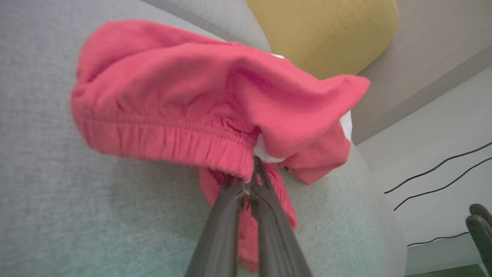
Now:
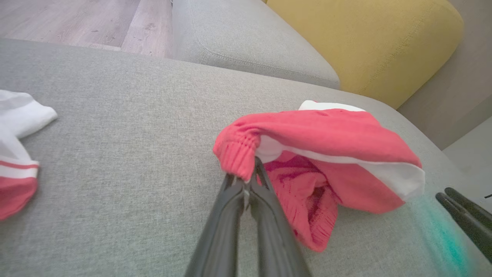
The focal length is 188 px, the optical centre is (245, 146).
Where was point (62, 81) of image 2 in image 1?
out of view
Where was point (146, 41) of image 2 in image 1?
out of view
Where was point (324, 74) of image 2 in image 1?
[253, 39]
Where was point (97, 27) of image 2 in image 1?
out of view
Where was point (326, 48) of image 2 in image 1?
[264, 14]
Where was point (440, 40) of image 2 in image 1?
[376, 33]
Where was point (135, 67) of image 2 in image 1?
out of view
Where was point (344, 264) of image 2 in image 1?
out of view
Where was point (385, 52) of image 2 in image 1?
[322, 31]
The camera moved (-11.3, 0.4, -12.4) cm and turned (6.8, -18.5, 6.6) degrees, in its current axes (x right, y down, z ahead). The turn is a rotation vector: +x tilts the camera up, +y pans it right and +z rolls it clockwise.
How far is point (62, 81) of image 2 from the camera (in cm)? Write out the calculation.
Match in image 1: out of view, so can't triangulate
Depth ≈ 19.9 cm
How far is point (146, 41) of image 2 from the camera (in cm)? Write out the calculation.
Match in image 1: out of view, so can't triangulate
Depth ≈ 107.5 cm
